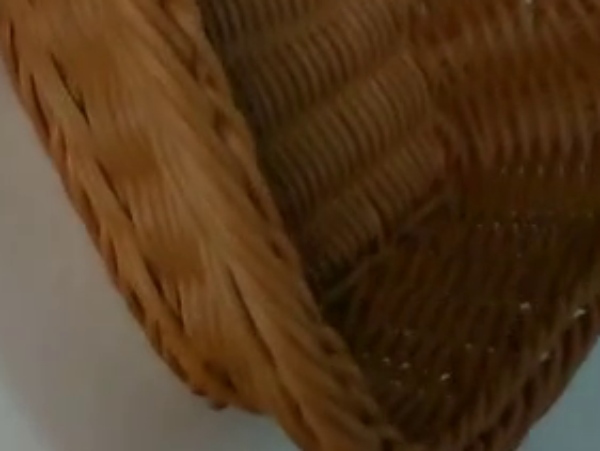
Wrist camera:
Query: Compare the depth of the basket @ <359, 101> and the point at <312, 317>. Which is farther?
Result: The basket @ <359, 101>
Query: Compare the depth of the point at <3, 415> and the point at <385, 263>. Which is farther?
Result: The point at <385, 263>
Query: Compare the depth of the point at <69, 349> and the point at <174, 43>. Which is farther?
Result: The point at <69, 349>
Query: Could you work out the distance between the basket @ <359, 101> and the point at <312, 317>, in millimetres?
Result: Approximately 137 millimetres
Query: What distance separates the point at <77, 409> from the camera, in millimetres?
Result: Approximately 284 millimetres
